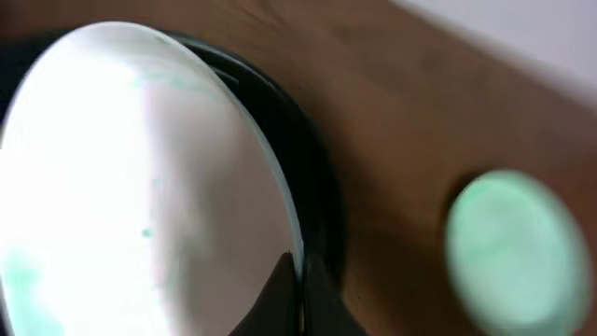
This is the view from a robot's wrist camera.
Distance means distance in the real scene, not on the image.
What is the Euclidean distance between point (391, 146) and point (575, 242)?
Around 0.295 m
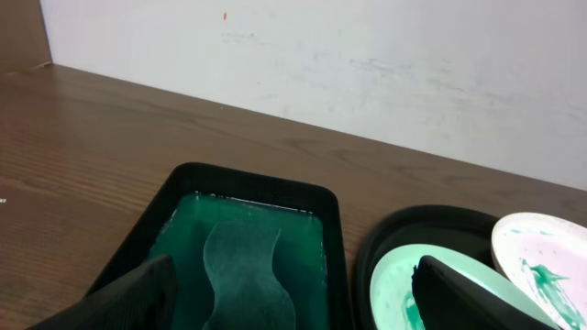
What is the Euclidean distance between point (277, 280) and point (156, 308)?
Around 0.188 m
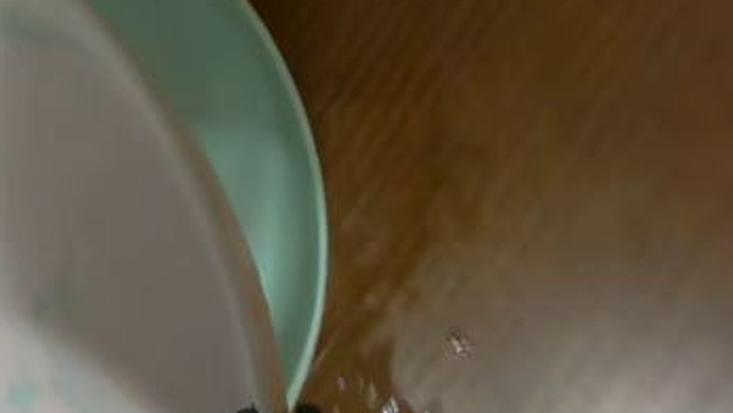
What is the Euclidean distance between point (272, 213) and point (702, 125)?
Around 0.101 m
